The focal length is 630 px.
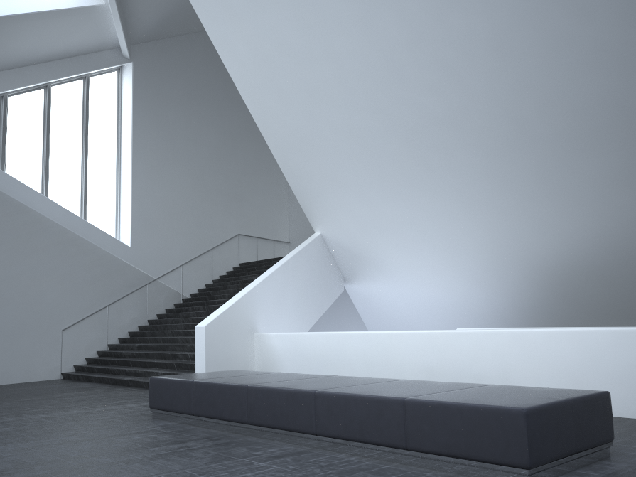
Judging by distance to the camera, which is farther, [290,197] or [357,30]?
[290,197]

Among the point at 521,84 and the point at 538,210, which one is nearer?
the point at 521,84

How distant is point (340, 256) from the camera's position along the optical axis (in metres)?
17.6

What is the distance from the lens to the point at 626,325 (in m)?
12.1

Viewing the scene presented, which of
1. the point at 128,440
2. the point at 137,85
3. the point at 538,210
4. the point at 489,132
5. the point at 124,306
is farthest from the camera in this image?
the point at 137,85

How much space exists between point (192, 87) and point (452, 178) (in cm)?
1305

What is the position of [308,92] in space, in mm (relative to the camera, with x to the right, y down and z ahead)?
(-198, -2883, 12482)

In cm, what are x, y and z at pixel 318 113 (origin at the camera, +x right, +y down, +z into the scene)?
(0, -254, 1283)

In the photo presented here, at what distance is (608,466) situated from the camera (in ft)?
17.1

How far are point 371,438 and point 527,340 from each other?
3874 mm

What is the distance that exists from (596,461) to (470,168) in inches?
262

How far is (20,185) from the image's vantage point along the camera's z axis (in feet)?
52.7

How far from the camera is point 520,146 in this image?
1009 cm

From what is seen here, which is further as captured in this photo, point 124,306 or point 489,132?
point 124,306

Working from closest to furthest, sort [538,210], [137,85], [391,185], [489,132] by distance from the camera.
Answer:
[489,132]
[538,210]
[391,185]
[137,85]

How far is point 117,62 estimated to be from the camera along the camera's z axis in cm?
1923

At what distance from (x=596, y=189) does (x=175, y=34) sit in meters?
16.0

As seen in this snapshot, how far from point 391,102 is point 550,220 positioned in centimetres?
346

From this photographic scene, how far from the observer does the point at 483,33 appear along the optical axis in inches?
348

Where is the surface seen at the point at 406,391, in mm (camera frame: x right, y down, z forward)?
(845, 1465, 6045)

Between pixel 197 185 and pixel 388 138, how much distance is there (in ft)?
36.8

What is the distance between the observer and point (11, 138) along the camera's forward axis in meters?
16.6

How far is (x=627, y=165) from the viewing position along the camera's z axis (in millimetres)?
9095
